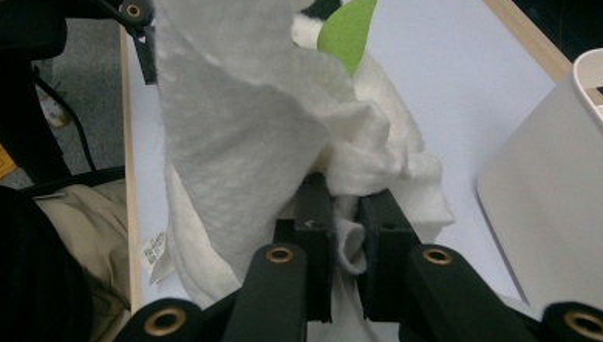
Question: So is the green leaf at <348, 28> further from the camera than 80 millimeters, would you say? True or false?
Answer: true

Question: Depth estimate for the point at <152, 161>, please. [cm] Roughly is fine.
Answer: 34

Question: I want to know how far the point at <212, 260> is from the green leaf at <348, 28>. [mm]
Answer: 92

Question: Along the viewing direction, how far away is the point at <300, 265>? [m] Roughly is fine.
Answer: 0.07

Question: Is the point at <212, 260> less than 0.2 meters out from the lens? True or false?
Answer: true

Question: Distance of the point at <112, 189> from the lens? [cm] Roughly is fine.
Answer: 44

